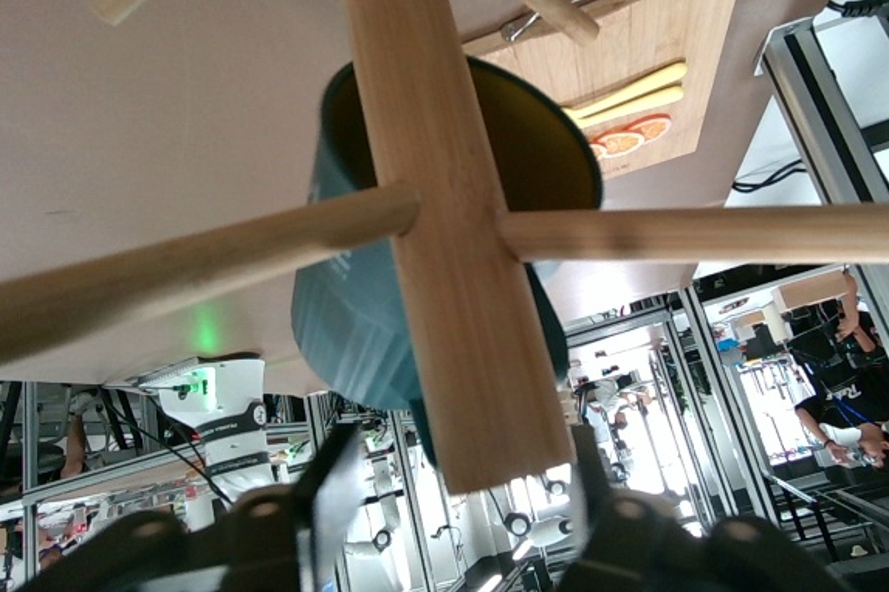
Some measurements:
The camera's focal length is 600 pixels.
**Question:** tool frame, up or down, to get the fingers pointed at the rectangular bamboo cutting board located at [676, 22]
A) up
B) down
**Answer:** A

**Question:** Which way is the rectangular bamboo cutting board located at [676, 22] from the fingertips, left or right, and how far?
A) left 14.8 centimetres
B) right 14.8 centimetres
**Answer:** B

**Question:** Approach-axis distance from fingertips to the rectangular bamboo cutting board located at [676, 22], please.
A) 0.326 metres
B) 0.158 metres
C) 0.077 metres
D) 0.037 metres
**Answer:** A

